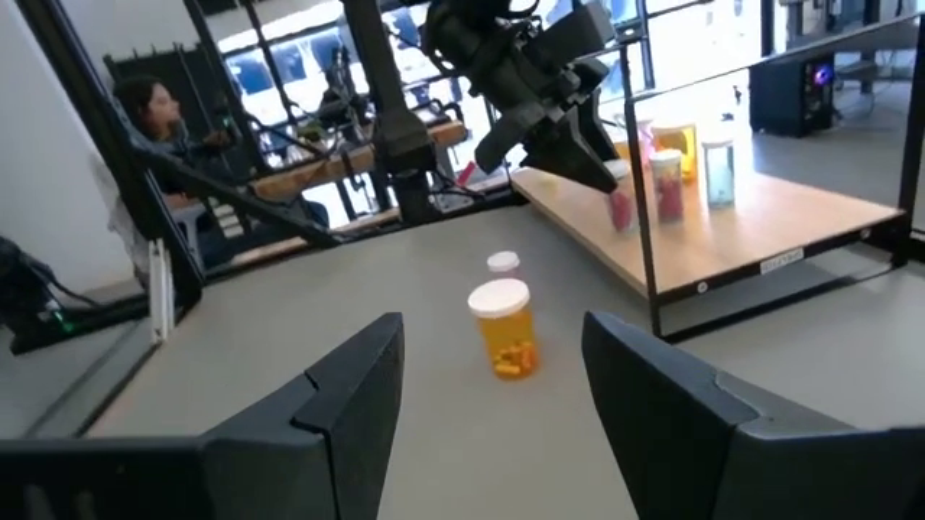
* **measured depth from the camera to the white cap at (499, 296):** 34 cm
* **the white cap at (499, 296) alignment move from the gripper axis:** 2 cm to the right, 9 cm down
